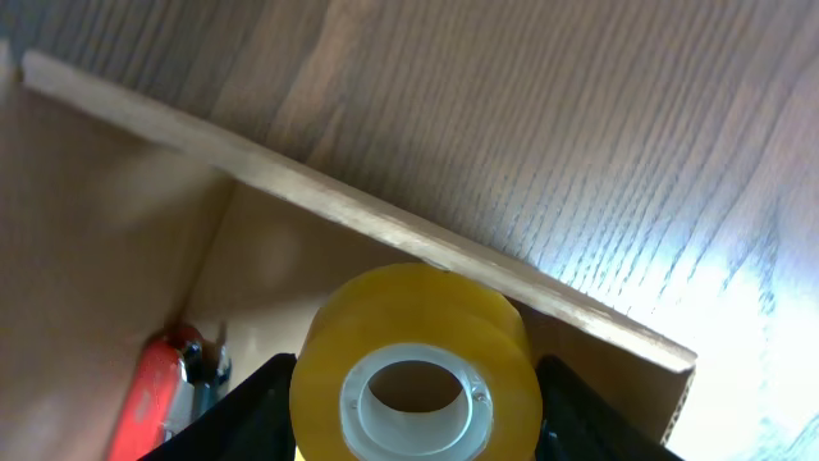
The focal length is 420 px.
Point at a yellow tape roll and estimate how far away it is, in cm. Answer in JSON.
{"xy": [411, 314], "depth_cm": 7.9}
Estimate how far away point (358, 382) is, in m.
0.08
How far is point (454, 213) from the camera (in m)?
0.17
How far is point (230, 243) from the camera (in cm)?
17.1
